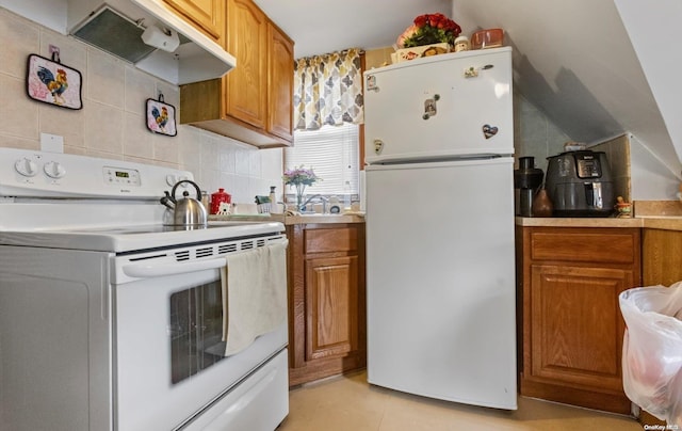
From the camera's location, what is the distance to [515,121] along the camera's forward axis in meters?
2.10

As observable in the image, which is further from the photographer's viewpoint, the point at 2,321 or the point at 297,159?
the point at 297,159

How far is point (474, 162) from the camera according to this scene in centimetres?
148

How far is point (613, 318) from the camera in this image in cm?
143

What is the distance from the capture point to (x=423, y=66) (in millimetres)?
1563

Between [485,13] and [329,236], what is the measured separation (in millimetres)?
1549

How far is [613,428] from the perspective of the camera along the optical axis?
4.53 feet

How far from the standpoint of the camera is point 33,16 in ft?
3.88

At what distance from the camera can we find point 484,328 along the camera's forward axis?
1481 mm

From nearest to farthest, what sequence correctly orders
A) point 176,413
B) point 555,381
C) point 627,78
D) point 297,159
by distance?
point 176,413, point 627,78, point 555,381, point 297,159

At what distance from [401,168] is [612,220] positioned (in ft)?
3.12

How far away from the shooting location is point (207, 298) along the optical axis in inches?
39.8

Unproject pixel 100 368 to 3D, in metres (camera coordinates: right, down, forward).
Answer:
(-0.55, 0.35, 0.74)

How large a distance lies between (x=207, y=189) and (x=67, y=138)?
755mm

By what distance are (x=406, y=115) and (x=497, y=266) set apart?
2.75ft

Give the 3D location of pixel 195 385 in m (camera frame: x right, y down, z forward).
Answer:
(-0.43, 0.50, 0.95)

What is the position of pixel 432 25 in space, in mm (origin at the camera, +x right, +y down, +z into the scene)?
(490, -1024, 1724)

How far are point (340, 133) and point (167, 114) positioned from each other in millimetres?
1387

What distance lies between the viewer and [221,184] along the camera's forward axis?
6.84 feet

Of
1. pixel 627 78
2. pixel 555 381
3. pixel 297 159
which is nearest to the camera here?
pixel 627 78

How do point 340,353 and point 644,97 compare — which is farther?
point 340,353

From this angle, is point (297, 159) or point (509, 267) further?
point (297, 159)

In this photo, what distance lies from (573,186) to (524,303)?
637 millimetres
